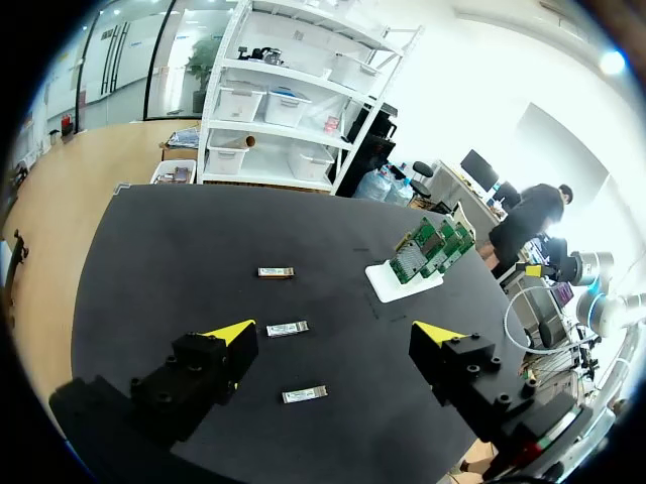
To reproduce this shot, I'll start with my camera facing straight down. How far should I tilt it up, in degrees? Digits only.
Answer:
49
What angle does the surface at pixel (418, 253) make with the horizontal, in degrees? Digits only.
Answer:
90
